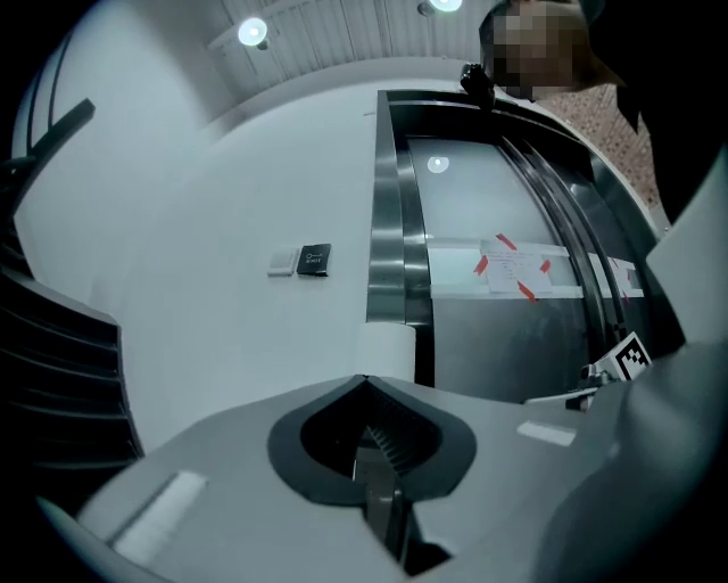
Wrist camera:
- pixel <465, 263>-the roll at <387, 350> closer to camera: roll at <387, 350>
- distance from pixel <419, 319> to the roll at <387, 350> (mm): 332
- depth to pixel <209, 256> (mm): 542
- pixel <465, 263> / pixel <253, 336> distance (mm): 716
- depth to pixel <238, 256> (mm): 507
